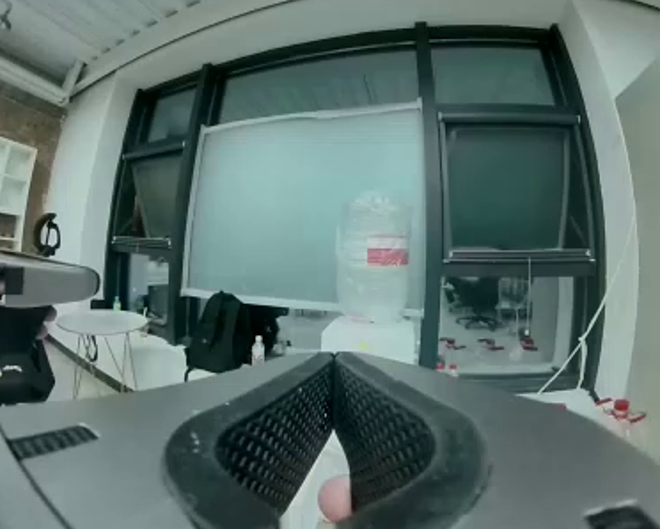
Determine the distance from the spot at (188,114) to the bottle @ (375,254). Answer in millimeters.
around 2193 mm
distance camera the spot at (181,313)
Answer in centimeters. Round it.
around 184 cm
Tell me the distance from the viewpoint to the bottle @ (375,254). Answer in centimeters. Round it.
around 88 cm
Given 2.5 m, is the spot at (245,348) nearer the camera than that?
yes
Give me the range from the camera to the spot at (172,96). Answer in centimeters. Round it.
around 206 cm
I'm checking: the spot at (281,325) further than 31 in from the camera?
yes
